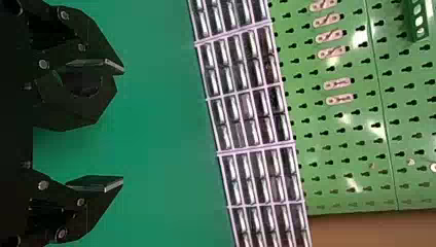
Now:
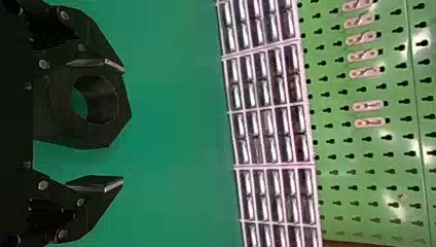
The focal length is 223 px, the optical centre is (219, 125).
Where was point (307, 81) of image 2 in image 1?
[280, 64]
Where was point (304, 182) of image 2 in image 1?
[287, 161]
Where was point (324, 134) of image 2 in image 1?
[299, 114]
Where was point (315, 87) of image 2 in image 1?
[287, 70]
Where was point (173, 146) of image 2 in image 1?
[157, 132]
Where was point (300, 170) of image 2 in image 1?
[282, 149]
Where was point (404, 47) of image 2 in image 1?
[364, 27]
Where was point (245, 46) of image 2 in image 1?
[218, 31]
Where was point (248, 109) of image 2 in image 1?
[226, 94]
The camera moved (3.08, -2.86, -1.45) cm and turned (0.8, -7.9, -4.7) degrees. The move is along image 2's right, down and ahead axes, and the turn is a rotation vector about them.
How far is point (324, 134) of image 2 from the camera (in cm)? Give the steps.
Same point in image 1: (299, 114)
Lens distortion: small
Corrected for the turn = (299, 114) rotated by (-0.8, 7.9, 4.7) degrees = (336, 125)
Shift in x = 336 − 324 = 12 px
Pixels from centre = 336 − 219 = 117 px
Depth = (focal length × move right − pixels from centre × move ahead) / shift = (223 × 3.08 − 117 × (-1.45)) / 12 = (686.84 − (-169.65)) / 12 = 856.49 / 12 = 71.4 cm
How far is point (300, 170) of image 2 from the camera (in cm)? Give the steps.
Same point in image 1: (282, 149)
Lens distortion: small
Corrected for the turn = (282, 149) rotated by (-0.8, 7.9, 4.7) degrees = (314, 160)
Shift in x = 314 − 300 = 14 px
Pixels from centre = 314 − 219 = 95 px
Depth = (focal length × move right − pixels from centre × move ahead) / shift = (223 × 3.08 − 95 × (-1.45)) / 14 = (686.84 − (-137.75)) / 14 = 824.59 / 14 = 58.9 cm
